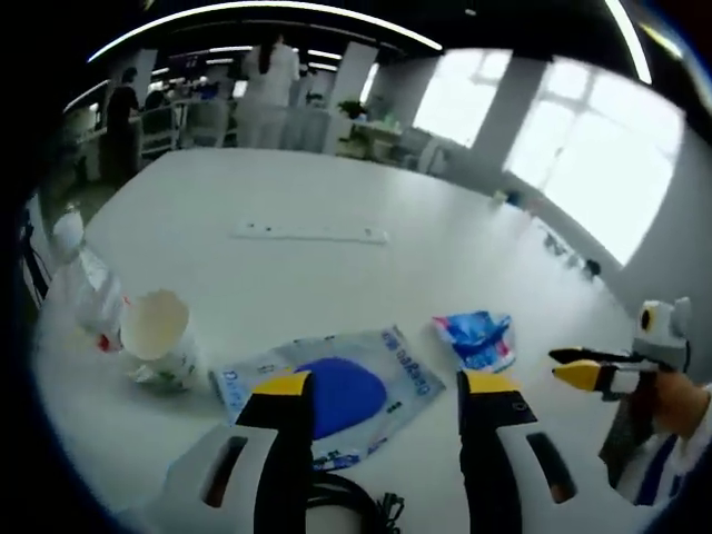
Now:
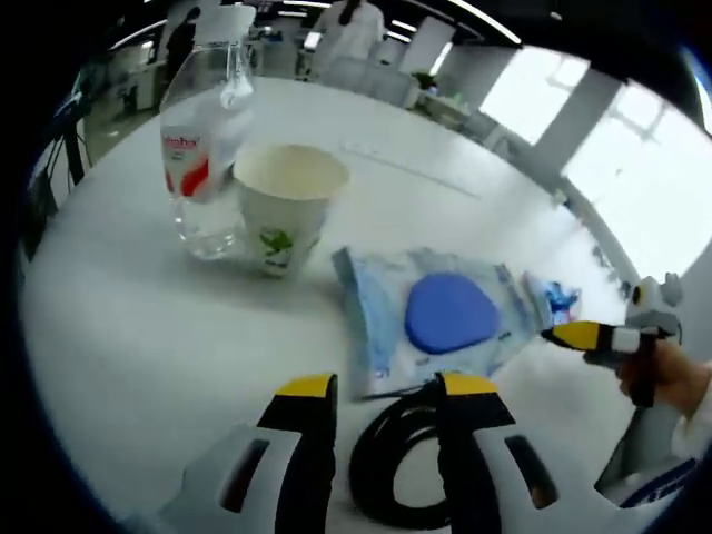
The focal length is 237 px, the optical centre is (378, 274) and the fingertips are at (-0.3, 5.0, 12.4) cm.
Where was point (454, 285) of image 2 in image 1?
[330, 370]
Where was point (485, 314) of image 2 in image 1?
[368, 390]
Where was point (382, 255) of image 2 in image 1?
[250, 362]
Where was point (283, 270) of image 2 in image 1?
[182, 387]
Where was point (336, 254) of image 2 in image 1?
[209, 375]
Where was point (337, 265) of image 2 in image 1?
[211, 384]
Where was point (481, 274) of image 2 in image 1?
[363, 348]
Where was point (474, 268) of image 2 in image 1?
[354, 344]
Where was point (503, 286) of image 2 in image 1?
[392, 352]
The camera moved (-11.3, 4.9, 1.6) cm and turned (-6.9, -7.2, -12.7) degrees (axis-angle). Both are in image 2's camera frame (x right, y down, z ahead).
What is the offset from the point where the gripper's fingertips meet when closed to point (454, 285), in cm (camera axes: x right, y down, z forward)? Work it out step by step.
In image 1: (330, 370)
Lens distortion: too large to triangulate
Depth ≈ 22.1 cm
Right of the camera ≈ 7.4 cm
Down from the camera ≈ 1.1 cm
Offset = (right, down, depth) − fingertips = (7.4, 1.1, 22.1) − (-0.3, 5.0, 12.4) = (7.7, -3.9, 9.7) cm
Is that point where the fingertips would close? no
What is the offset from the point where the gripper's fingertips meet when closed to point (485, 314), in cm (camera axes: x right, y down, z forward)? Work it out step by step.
In image 1: (368, 390)
Lens distortion: too large to triangulate
Depth ≈ 21.7 cm
Right of the camera ≈ 10.7 cm
Down from the camera ≈ 4.0 cm
Offset = (right, down, depth) − fingertips = (10.7, 4.0, 21.7) − (-0.3, 5.0, 12.4) = (11.0, -1.0, 9.3) cm
Is that point where the fingertips would close? no
